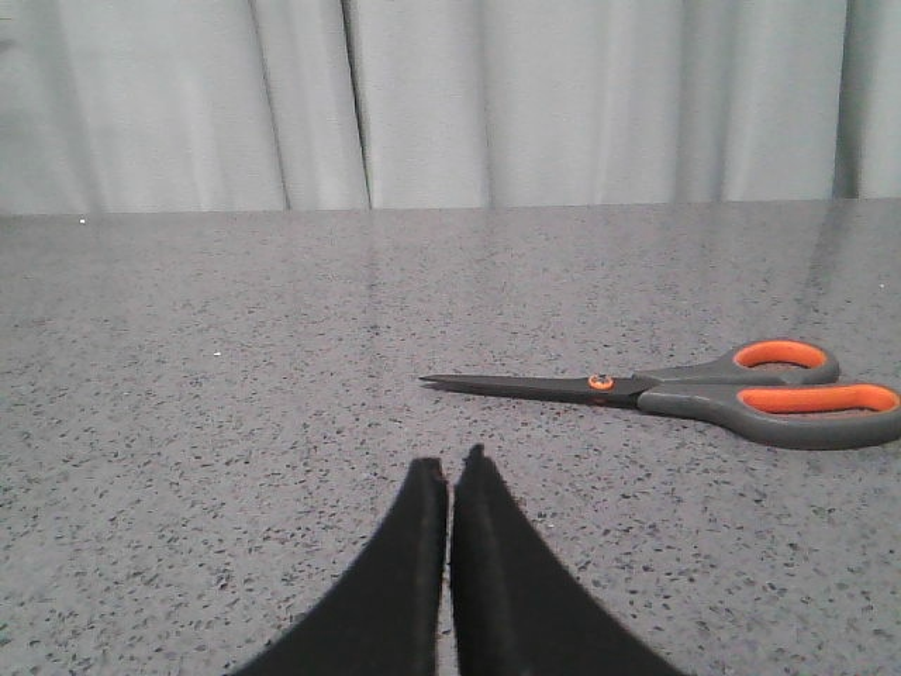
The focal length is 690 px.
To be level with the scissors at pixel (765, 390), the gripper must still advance 16 cm.
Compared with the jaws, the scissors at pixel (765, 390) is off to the right.
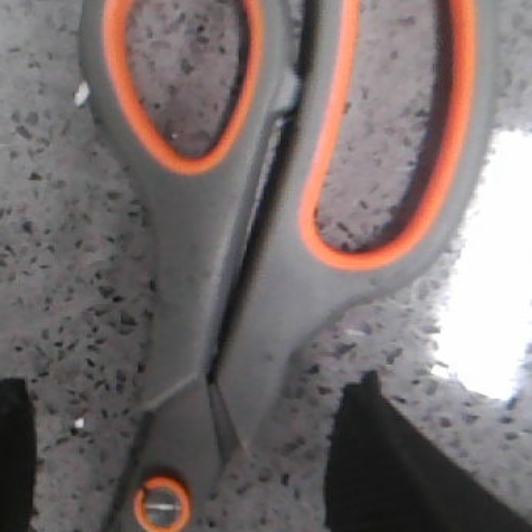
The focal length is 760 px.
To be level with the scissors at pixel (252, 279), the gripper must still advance 3 cm.
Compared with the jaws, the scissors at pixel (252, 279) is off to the right.
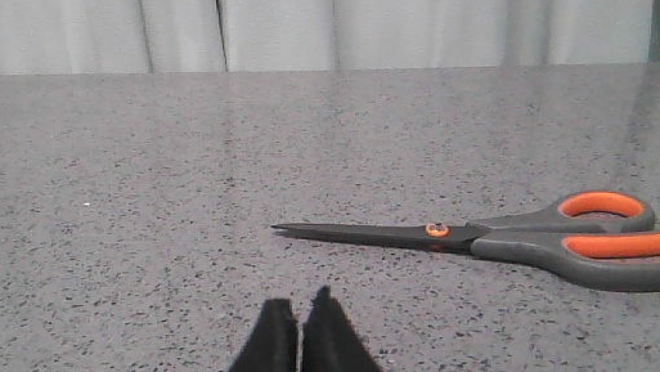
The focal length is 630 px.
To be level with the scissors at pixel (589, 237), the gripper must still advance 16 cm.
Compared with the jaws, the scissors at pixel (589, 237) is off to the right.
